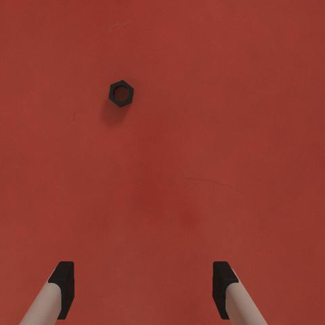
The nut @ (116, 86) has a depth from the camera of 18.8 centimeters.
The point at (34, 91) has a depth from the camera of 19.3 centimeters.
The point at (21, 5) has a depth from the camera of 18.9 centimeters.
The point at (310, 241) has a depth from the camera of 20.5 centimeters.
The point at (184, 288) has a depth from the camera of 20.5 centimeters.
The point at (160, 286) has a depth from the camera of 20.4 centimeters.
